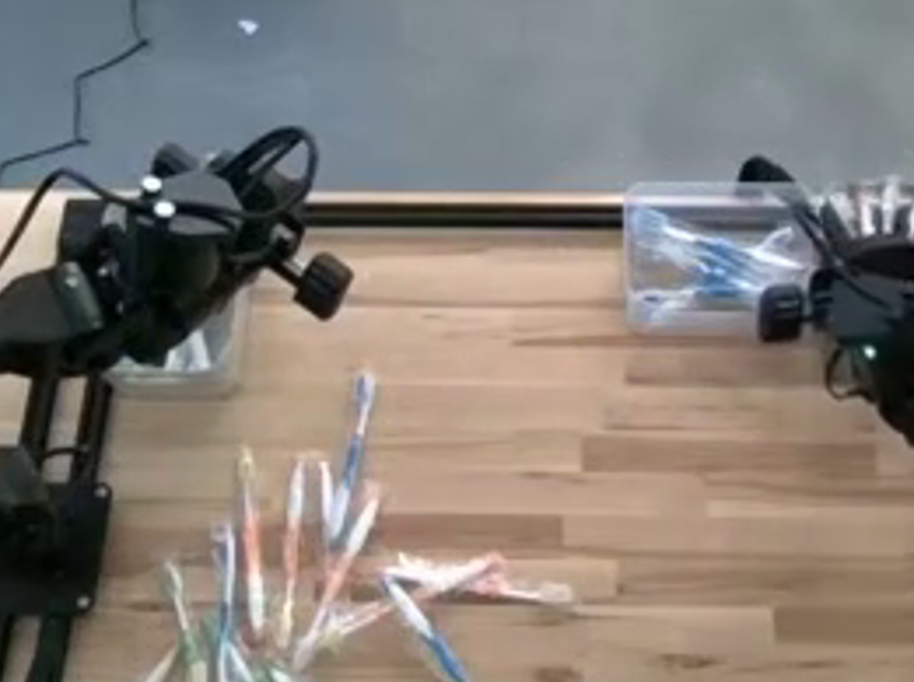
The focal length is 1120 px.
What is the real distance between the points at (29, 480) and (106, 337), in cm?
23.2
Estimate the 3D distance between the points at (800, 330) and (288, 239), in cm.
43.4
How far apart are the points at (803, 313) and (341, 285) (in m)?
0.385
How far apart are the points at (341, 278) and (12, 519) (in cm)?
33.3
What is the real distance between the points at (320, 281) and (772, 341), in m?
0.385
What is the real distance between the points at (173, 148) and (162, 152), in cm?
0.9
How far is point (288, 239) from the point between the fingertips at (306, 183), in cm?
9.4
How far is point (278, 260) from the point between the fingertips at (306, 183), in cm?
9.9
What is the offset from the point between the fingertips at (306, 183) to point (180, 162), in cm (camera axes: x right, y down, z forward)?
-8.3, -0.1, -8.4
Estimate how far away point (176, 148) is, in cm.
87.6
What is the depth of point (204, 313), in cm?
83.1
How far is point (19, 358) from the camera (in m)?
0.759
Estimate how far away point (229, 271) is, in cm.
84.1
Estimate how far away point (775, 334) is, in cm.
95.3
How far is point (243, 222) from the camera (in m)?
0.835
